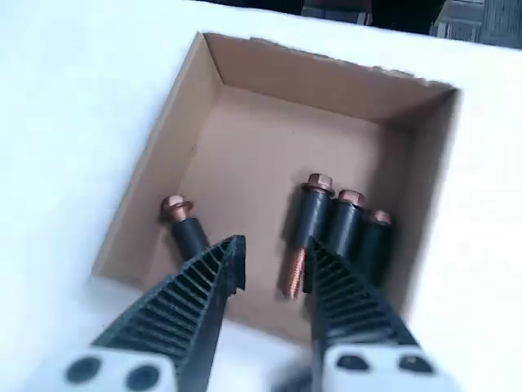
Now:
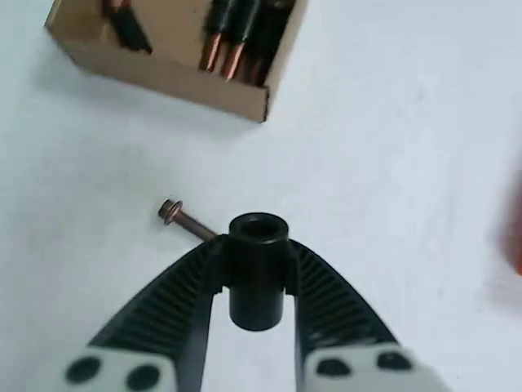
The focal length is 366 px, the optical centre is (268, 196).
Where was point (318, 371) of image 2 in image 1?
on the gripper
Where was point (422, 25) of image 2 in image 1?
out of view
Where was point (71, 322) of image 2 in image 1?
out of view
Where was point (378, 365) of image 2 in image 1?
on the gripper
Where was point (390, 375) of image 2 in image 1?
on the gripper
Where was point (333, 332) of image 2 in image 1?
on the gripper
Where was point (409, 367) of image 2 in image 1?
on the gripper
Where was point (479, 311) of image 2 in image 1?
out of view
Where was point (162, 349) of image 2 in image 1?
on the gripper
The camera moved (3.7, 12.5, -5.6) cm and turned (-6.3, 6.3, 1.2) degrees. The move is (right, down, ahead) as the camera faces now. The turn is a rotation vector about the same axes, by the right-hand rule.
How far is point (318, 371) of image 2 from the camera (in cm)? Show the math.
Match in image 1: it moves with the camera, so can't triangulate
Depth by eye ~ 7.5 cm
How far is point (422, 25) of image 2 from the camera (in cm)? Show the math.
Match in image 1: out of view, so can't triangulate
Depth by eye ~ 28.7 cm
